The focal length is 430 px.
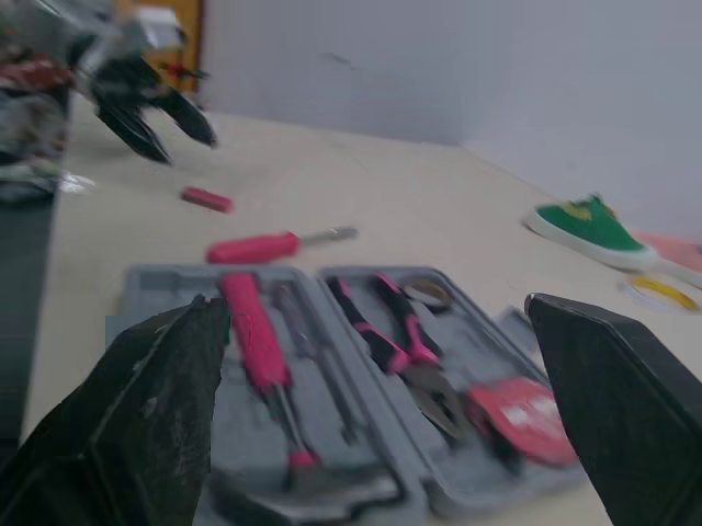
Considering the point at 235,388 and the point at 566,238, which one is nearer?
the point at 235,388

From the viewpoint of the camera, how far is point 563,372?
8.5cm

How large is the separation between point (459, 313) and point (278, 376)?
0.525 feet

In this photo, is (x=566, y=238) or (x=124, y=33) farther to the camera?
(x=566, y=238)

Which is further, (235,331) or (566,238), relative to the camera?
(566,238)

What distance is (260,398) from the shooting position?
217 mm

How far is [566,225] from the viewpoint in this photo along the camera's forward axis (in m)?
0.621

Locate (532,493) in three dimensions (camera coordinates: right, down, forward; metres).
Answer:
(0.085, 0.107, 0.203)

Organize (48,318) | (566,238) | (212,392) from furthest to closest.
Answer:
(566,238)
(48,318)
(212,392)

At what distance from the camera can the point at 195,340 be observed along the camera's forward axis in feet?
0.262

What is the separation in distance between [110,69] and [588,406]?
1.452ft

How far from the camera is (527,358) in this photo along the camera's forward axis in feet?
0.963

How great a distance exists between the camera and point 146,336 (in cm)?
7.0

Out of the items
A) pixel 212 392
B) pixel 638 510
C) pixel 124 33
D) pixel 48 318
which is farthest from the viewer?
pixel 124 33

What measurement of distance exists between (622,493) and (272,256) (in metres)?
0.307

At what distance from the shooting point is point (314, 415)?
0.700 feet

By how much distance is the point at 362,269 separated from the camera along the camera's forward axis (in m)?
0.343

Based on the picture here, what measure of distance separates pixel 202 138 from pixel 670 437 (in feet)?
1.604

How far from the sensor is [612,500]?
0.226 ft

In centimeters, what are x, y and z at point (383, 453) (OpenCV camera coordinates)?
(1.4, 8.7, 20.1)

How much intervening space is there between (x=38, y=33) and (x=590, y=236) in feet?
2.233

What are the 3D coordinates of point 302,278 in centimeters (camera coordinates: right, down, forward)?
(-3.6, 0.8, 30.8)

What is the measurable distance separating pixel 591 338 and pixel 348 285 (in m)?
0.259
